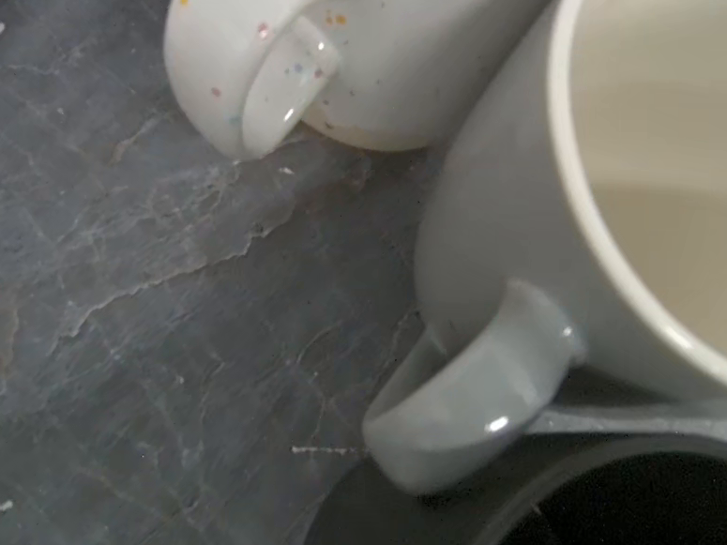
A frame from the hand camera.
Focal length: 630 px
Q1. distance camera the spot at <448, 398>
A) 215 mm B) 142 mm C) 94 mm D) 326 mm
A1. C)

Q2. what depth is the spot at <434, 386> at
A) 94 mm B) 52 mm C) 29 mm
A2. A)

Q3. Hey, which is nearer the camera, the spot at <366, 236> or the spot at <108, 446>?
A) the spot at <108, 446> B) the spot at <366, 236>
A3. A)

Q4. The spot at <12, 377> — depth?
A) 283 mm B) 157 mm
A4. B)

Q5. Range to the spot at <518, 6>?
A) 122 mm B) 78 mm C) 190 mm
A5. A)

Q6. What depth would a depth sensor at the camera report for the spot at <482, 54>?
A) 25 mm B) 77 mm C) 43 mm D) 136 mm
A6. D)

